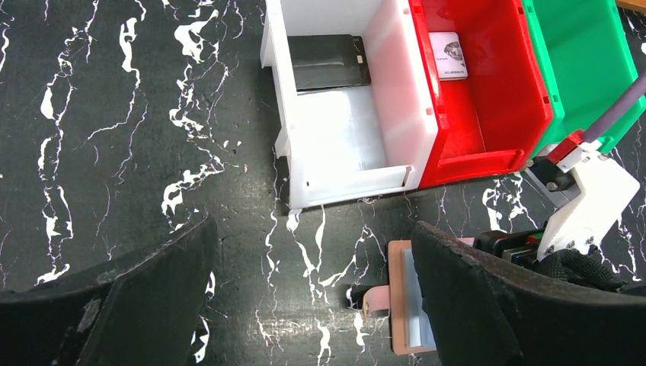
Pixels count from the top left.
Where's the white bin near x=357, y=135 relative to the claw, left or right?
Right.
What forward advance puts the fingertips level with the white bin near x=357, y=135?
About 167 mm along the axis.
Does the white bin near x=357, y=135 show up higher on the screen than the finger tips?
Yes.
